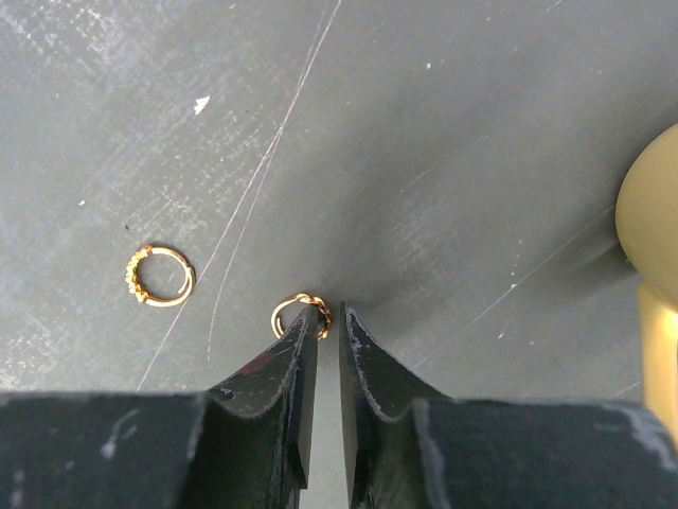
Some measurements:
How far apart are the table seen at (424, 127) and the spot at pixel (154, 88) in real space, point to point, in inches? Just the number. 3.3
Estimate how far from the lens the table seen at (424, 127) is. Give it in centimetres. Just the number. 13.0
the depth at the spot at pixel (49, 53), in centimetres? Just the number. 11.9
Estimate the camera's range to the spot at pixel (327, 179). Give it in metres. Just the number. 0.135
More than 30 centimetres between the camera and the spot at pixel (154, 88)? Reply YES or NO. NO.
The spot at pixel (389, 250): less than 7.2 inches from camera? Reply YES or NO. YES.
